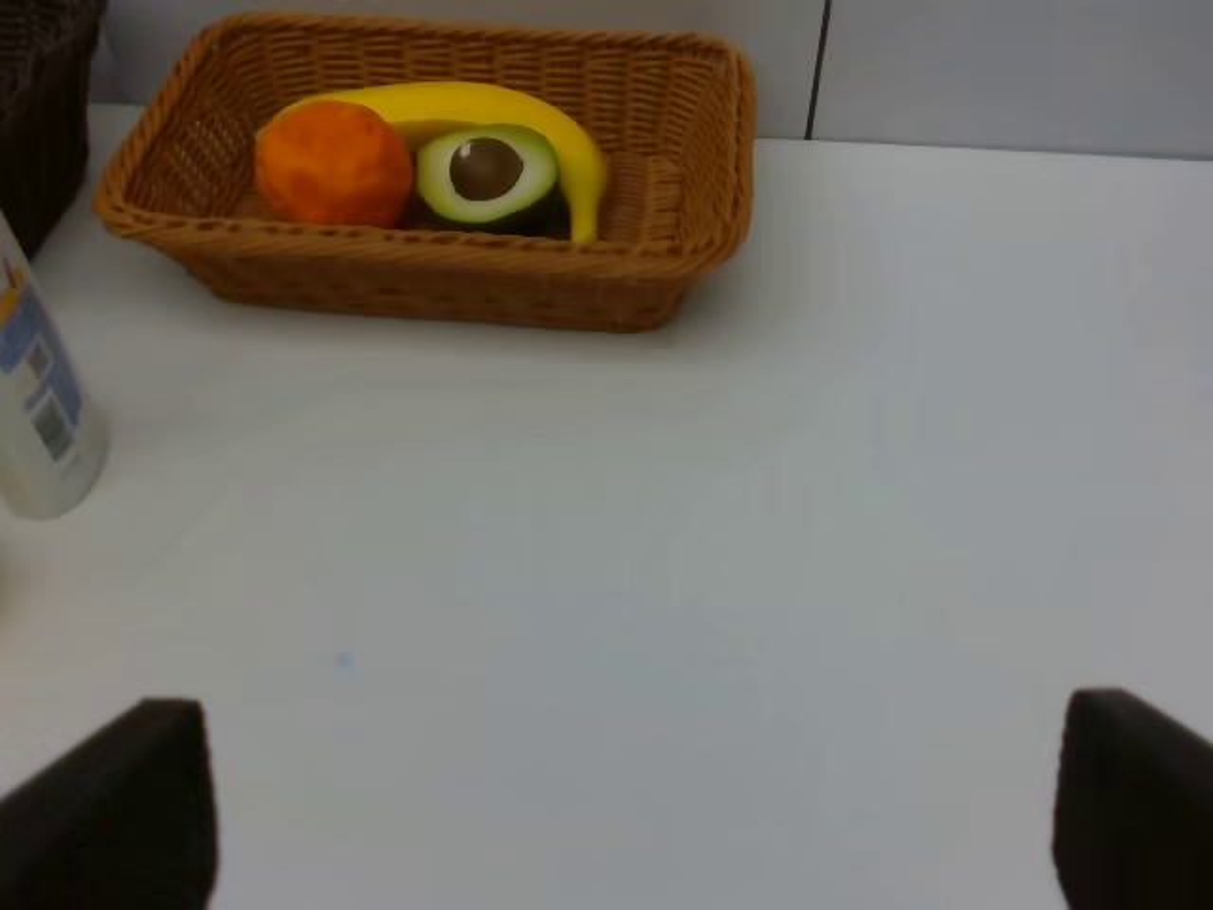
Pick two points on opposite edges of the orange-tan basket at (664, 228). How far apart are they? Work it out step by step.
True size ≈ 30.0 cm
Opposite edges: (115, 155), (751, 188)
Apparent size = √((751 − 115)² + (188 − 155)²) = 637 px
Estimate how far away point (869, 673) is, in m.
0.43
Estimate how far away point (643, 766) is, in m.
0.41
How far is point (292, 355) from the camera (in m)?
0.55
